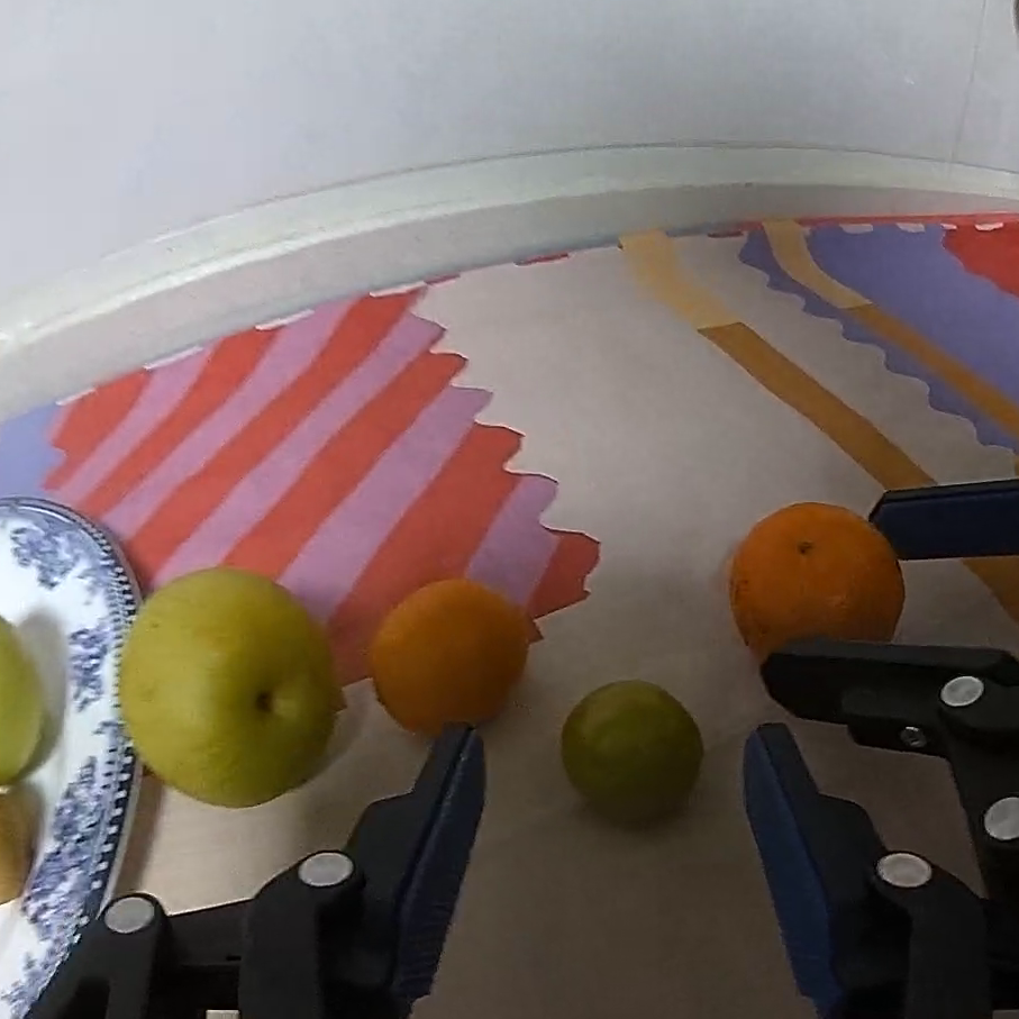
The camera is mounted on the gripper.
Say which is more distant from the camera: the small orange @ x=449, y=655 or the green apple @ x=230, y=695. small orange
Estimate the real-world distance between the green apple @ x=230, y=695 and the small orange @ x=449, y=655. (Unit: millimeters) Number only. 45
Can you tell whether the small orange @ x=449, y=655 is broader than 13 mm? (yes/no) Yes
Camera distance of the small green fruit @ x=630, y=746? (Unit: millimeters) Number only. 125
